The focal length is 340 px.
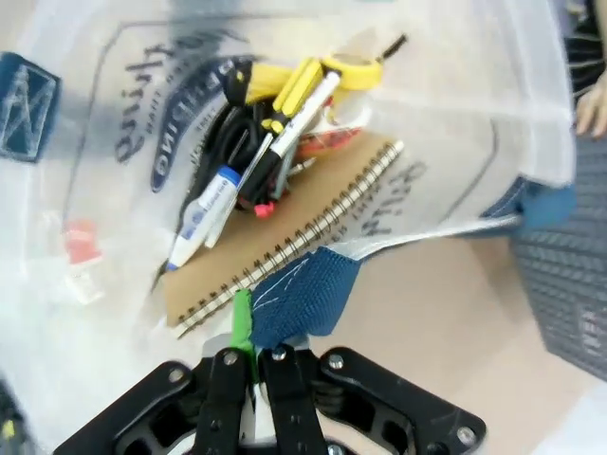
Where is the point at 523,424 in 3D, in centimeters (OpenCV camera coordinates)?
(34.7, 30.1, 40.9)

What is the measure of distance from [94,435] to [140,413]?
1.6 centimetres

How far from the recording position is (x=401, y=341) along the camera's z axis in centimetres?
37.2

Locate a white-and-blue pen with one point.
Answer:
[204, 213]

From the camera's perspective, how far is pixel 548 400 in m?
0.41

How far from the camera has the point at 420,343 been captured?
0.38 meters

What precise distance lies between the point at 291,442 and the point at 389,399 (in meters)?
0.03

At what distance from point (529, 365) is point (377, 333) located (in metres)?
0.25

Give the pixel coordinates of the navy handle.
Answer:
[303,295]

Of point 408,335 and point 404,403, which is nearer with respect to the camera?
point 404,403

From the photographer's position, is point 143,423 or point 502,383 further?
point 502,383

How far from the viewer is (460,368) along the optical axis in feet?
1.26

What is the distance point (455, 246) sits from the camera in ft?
1.20

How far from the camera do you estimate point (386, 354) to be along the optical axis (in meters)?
0.37

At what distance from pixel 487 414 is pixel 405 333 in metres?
0.21

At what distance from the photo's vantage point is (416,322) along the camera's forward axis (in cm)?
37.1

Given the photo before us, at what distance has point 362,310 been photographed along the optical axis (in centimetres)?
36.3

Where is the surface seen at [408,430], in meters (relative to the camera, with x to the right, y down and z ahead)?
(0.028, 0.052, 0.079)

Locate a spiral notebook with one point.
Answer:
(285, 238)
